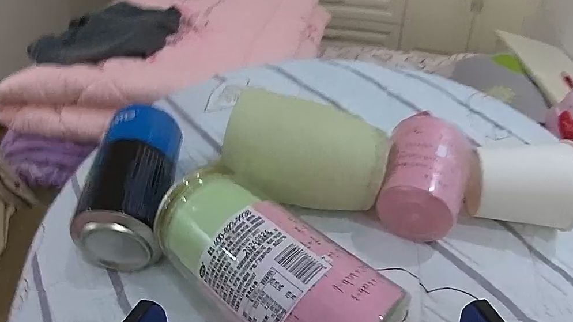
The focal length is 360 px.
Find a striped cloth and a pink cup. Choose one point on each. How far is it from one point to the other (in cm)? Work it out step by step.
Striped cloth: at (519, 281), depth ~ 21.9 cm
Pink cup: at (426, 182), depth ~ 21.2 cm
Gap in the image plane ~ 10.5 cm
Depth gap = 21.9 - 21.2 = 0.7 cm
Straight-line distance = sqrt(gap in the image plane**2 + depth gap**2) = sqrt(10.5**2 + 0.7**2) = 10.5 cm
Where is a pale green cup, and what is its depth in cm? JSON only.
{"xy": [301, 151], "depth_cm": 22.3}
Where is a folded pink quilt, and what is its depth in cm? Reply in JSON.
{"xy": [181, 52], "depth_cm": 81.7}
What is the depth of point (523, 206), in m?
0.227
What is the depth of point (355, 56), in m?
1.433
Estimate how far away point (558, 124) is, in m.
0.548
